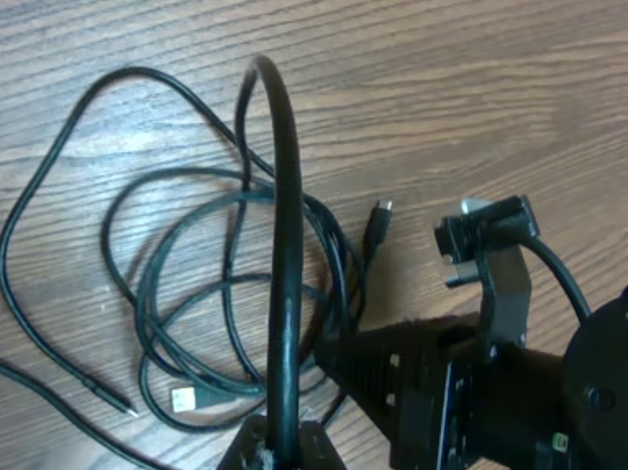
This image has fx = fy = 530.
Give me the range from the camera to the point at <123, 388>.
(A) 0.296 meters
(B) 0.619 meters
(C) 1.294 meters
(A)
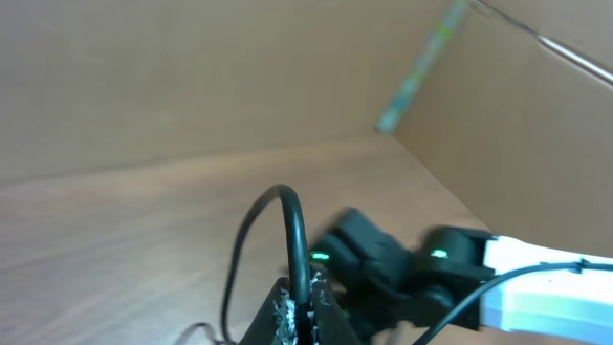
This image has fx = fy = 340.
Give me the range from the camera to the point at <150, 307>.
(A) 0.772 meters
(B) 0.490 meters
(B)
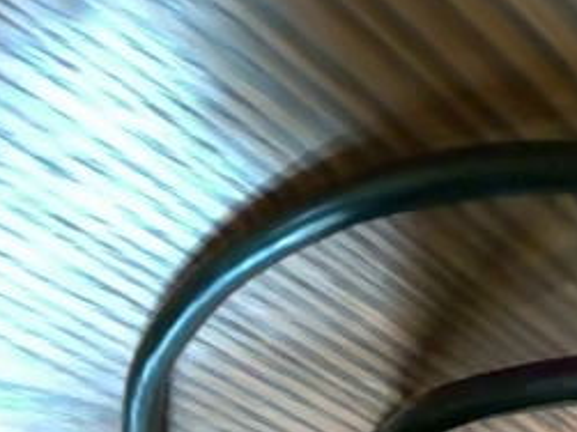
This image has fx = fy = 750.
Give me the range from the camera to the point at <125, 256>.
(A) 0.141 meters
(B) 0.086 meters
(B)
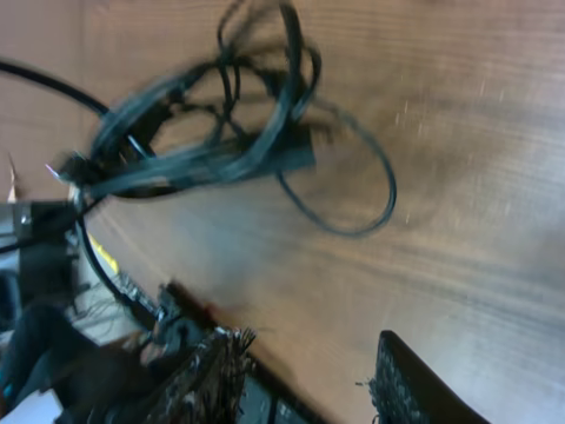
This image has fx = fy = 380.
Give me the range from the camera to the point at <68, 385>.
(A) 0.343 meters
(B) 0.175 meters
(A)
